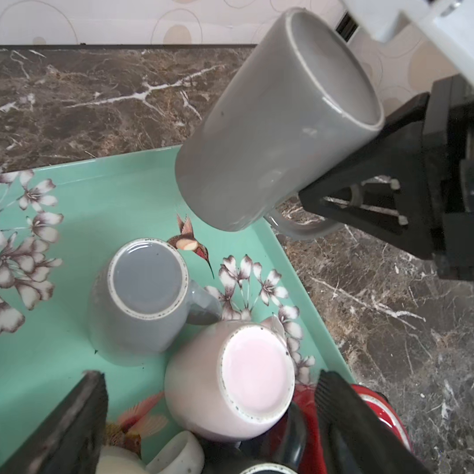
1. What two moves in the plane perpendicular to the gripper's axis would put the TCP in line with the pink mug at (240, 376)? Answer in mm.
Right by 18mm and down by 73mm
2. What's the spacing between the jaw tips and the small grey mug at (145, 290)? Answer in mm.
Around 102mm
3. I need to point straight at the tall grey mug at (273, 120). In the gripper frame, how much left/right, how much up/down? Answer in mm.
Right by 31mm and up by 63mm
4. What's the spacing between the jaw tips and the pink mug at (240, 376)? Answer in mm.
Around 95mm
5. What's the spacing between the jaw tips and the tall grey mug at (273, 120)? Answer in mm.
Around 114mm
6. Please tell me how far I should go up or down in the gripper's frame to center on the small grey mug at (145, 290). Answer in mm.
Down by 34mm
